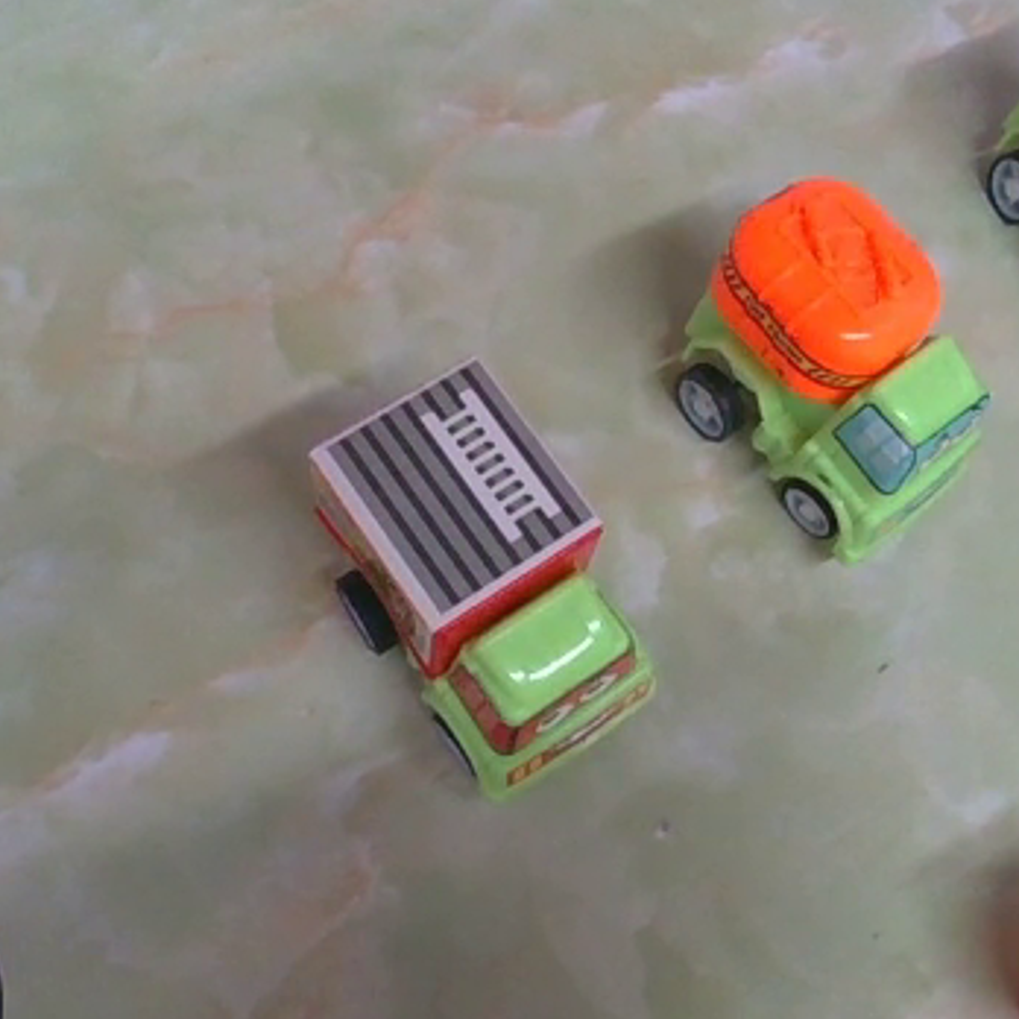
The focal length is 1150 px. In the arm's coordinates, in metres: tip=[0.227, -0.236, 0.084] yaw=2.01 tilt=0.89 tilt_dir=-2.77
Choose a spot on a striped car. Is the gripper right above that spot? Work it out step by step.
Striped car: pixel (478, 578)
Spot straight below the gripper: (481, 929)
Error right in the image ≈ -0.003 m
Error up in the image ≈ 0.039 m
Image right, in the arm's axes = (cos(yaw), sin(yaw)) = (cos(2.01), sin(2.01)) = (-0.425, 0.905)
Image up, in the arm's axes = (-sin(yaw), cos(yaw)) = (-0.905, -0.425)
Move = error right · image right + error up · image up = -0.003 · (-0.425, 0.905) + 0.039 · (-0.905, -0.425) = (-0.034, -0.019) m
New position = tip + move = (0.227, -0.236) + (-0.034, -0.019) = (0.193, -0.255) m
Length of the move = √((-0.034)² + (-0.019)²) = 0.039 m
Lined up (within 0.02 m)? 0.039 ≥ 0.02, so no
